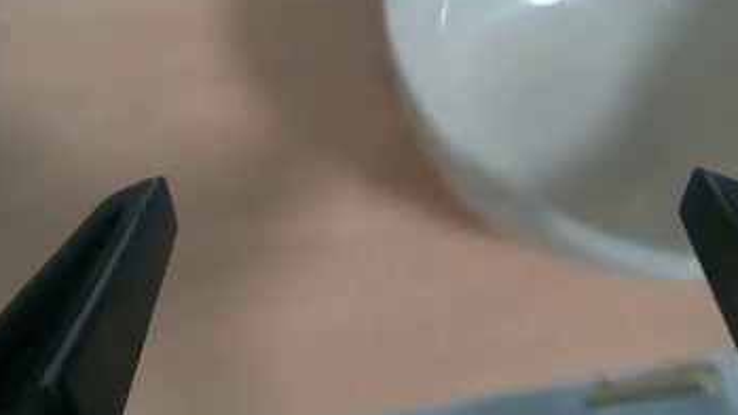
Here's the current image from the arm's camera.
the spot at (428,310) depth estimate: 0.213 metres.
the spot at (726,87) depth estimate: 0.223 metres.
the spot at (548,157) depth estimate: 0.232 metres.
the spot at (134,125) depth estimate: 0.235 metres.
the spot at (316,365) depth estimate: 0.206 metres.
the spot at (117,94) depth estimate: 0.239 metres.
